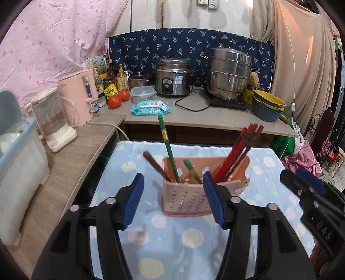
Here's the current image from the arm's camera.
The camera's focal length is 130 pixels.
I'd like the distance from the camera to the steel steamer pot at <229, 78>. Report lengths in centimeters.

In this image, the depth of the steel steamer pot at <229, 78> is roughly 65.0 cm.

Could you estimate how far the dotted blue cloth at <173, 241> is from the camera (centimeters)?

Relative to the camera, the dotted blue cloth at <173, 241> sits at a depth of 22.9 cm.

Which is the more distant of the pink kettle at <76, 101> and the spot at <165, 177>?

Between the pink kettle at <76, 101> and the spot at <165, 177>, the one lying at greater depth is the pink kettle at <76, 101>.

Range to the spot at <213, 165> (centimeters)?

Along the camera's viewing axis, the spot at <213, 165> is 26.6 cm out.

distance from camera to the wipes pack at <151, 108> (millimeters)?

The z-distance from the camera to the wipes pack at <151, 108> is 636 mm.

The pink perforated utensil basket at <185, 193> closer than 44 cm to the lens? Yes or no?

Yes.

